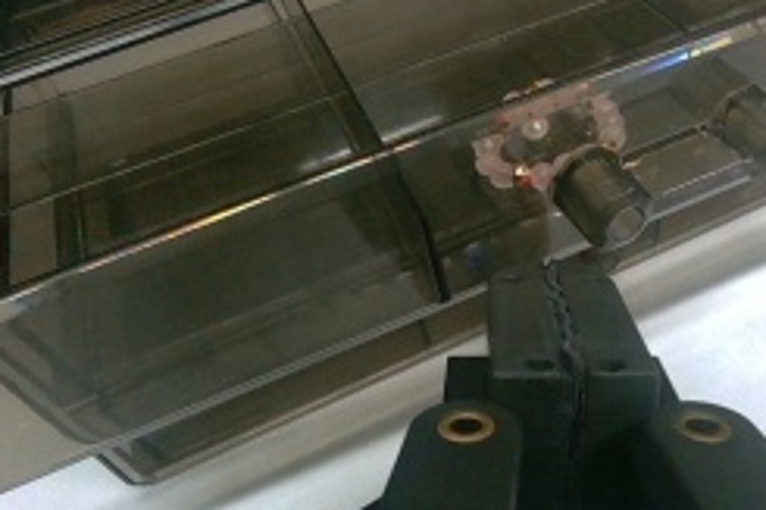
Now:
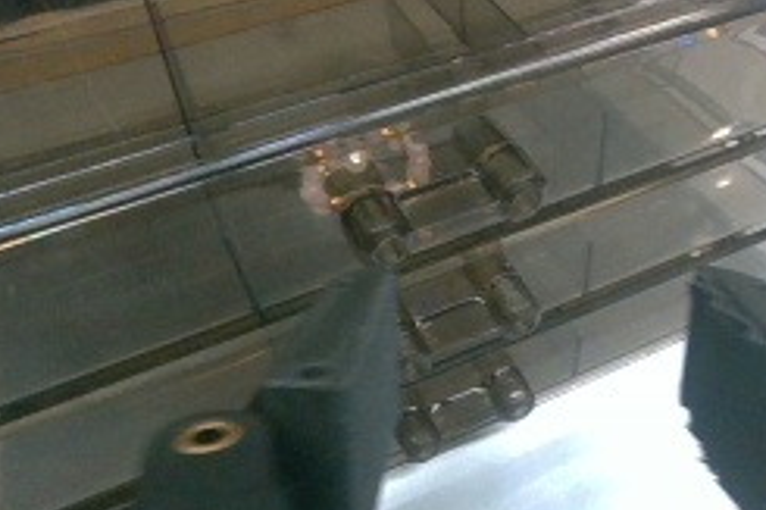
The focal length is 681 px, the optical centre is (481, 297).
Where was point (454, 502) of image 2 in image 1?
hidden
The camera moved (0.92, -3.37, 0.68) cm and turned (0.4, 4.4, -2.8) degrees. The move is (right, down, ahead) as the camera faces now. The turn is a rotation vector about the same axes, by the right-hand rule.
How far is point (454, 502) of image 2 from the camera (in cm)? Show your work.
Match in image 1: hidden, so can't triangulate
Depth ≈ 17.4 cm
